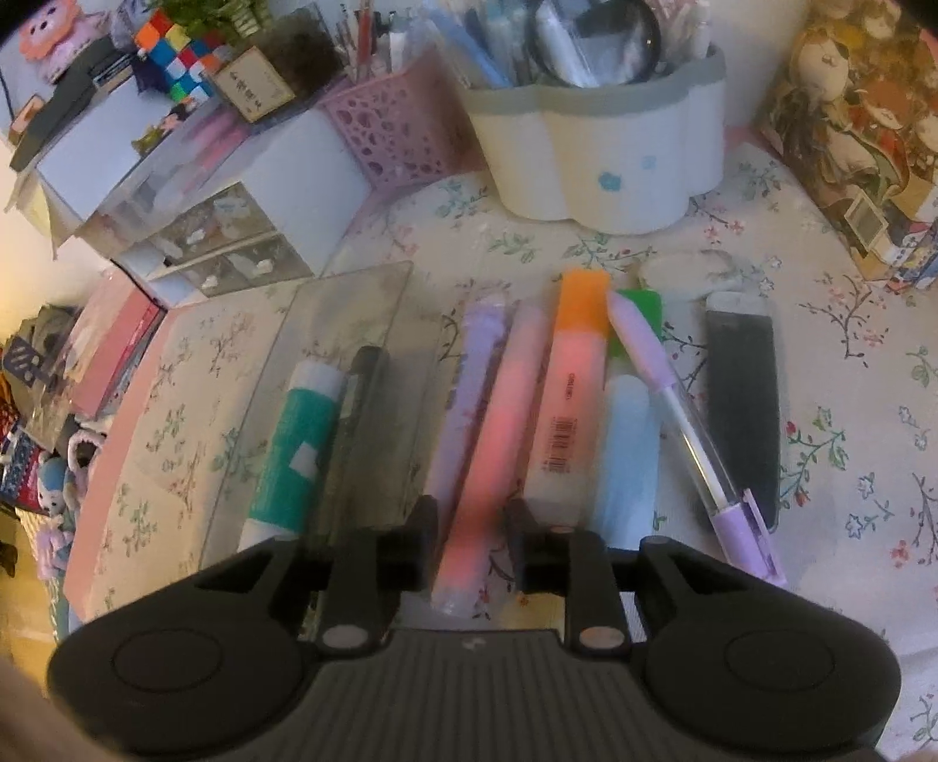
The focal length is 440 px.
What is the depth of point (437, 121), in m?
0.267
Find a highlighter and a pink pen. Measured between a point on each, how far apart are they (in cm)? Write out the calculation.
Highlighter: pixel (558, 485), depth ~ 15.4 cm
Pink pen: pixel (490, 480), depth ~ 16.1 cm
Difference across the image ~ 2.4 cm
Depth difference = 16.1 - 15.4 = 0.7 cm
Distance = sqrt(difference across the image**2 + depth difference**2) = sqrt(2.4**2 + 0.7**2) = 2.5 cm
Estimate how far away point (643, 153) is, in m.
0.165
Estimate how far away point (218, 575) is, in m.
0.066
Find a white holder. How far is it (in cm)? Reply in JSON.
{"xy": [617, 160], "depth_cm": 17.1}
